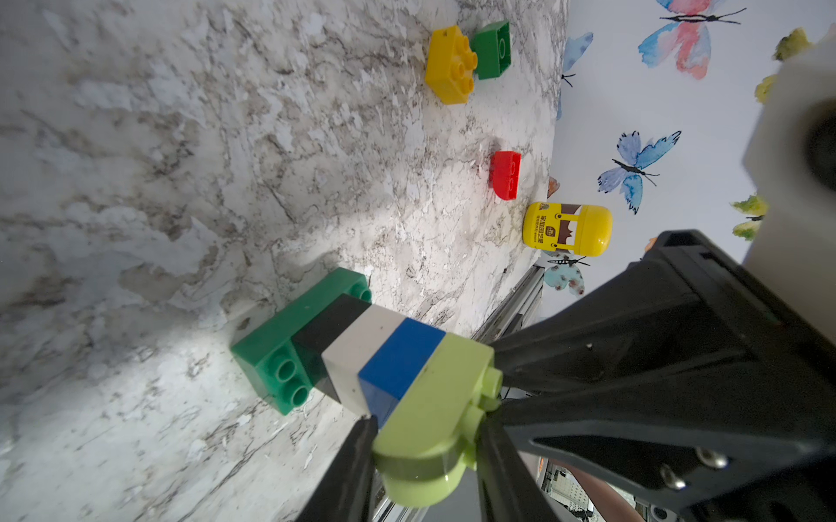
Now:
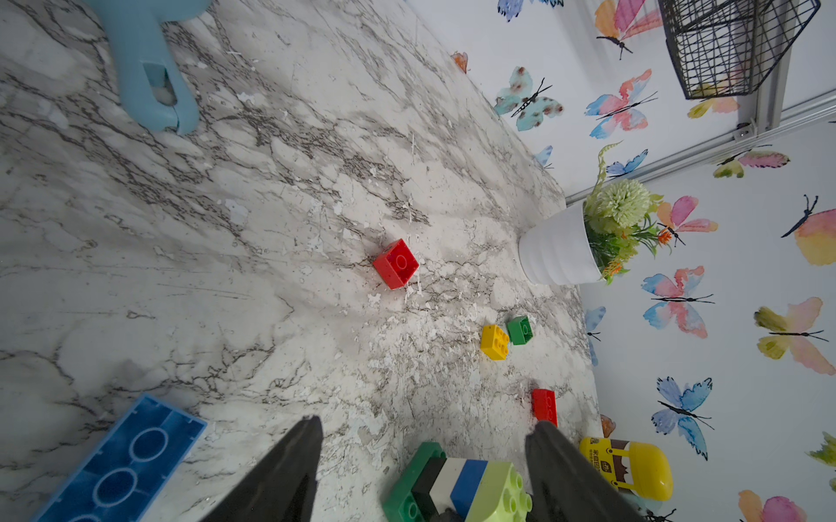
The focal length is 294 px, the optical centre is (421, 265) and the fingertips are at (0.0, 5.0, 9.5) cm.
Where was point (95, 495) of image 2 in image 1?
out of view
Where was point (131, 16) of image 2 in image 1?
out of view
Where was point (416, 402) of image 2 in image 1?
[292, 190]
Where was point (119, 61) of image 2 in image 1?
out of view
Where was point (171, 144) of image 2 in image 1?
out of view
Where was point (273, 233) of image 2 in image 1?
out of view
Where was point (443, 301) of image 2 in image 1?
out of view
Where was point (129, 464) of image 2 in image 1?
out of view
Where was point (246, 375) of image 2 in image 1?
out of view
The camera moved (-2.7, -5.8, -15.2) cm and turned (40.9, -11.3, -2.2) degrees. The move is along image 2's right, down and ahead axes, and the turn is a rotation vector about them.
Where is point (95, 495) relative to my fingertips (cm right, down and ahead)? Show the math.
In image 1: out of view, so can't triangulate
Depth ≈ 12.5 cm
Right of the camera ≈ -14.0 cm
Down from the camera ≈ 9.2 cm
Offset = (right, down, depth) − fingertips = (-14.0, 9.2, 12.5) − (0.0, 5.0, 9.5) = (-14.0, 4.2, 3.0) cm
Is that point where the fingertips would close? no
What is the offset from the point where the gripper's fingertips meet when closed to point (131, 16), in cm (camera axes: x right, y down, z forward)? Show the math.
In image 1: out of view, so can't triangulate
Depth ≈ 17.3 cm
Right of the camera ≈ -17.1 cm
Down from the camera ≈ -13.8 cm
Offset = (right, down, depth) − fingertips = (-17.1, -13.8, 17.3) − (0.0, 5.0, 9.5) = (-17.1, -18.8, 7.8) cm
Is that point where the fingertips would close? no
